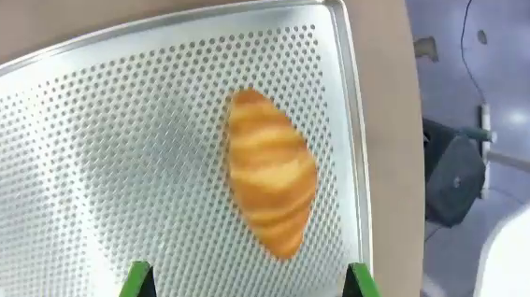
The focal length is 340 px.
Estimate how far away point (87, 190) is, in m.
0.260
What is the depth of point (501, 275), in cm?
44.1
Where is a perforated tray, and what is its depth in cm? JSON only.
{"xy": [86, 145], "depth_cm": 25.2}
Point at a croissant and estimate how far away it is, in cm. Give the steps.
Location: (271, 160)
Edge pixels: (229, 174), (316, 174)
Span in the image = 316 - 229 = 87 px
Actual span ≈ 6.7 cm
Distance from the camera = focal length * actual span / span in the image = 340 * 6.7 / 87 = 26.2 cm
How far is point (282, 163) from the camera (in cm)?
24.5
